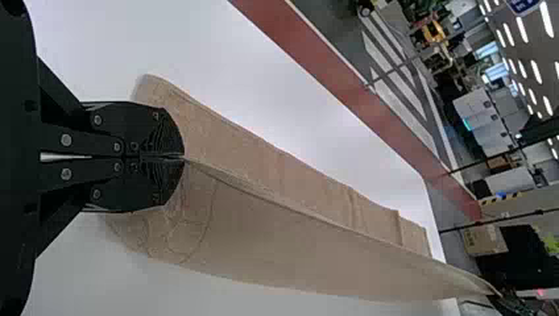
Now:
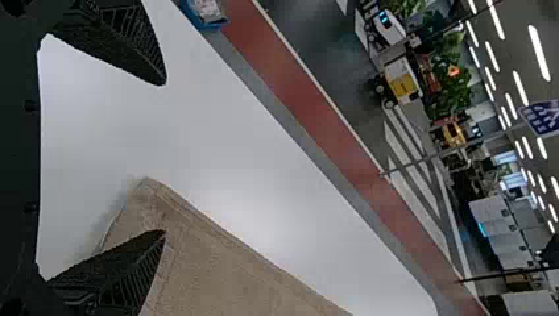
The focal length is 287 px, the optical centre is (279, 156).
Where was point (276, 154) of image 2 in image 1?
[258, 52]
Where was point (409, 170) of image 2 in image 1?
[391, 77]
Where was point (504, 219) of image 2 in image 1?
[486, 110]
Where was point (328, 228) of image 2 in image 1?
[319, 117]
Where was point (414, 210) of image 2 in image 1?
[401, 115]
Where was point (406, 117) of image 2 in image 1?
[384, 23]
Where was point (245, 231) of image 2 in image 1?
[245, 119]
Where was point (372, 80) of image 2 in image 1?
out of view
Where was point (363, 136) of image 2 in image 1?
[342, 49]
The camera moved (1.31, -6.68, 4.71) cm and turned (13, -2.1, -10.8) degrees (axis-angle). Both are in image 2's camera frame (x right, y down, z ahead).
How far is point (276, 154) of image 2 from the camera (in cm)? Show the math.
In image 1: (258, 52)
Lens distortion: small
With the camera's turn undone = (258, 52) rotated by (-13, 2.1, 10.8) degrees = (282, 120)
Shift in y = 120 - 154 = -34 px
Pixels from centre = 120 - 156 = -36 px
Depth = (focal length × move down - pixels from centre × move ahead) / shift = (287 × (-6.68) - (-36) × 4.71) / (-34) = (-1917.16 - (-169.56)) / (-34) = -1747.6 / (-34) = 51.4 cm
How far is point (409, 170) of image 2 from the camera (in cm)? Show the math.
In image 1: (391, 77)
Lens distortion: small
With the camera's turn undone = (391, 77) rotated by (-13, 2.1, 10.8) degrees = (407, 166)
Shift in y = 166 - 170 = -4 px, too small to triangulate
Depth by eye ≈ 497.0 cm
